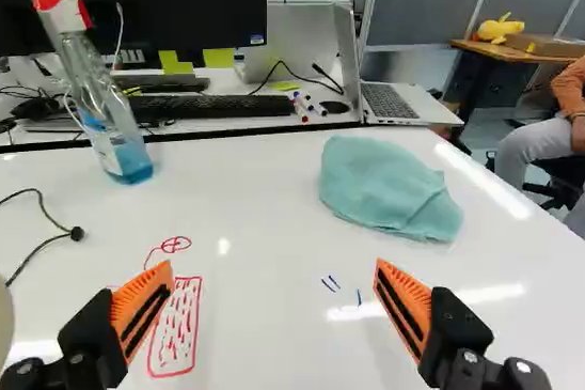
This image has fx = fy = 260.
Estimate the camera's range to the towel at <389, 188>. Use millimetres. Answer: I'd say 358 millimetres.
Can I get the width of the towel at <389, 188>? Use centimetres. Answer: Roughly 18.8 centimetres.
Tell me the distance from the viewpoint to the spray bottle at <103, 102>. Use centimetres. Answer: Looks like 35.6 centimetres.
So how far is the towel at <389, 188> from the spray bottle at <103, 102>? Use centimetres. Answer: Best guess: 41.8 centimetres.
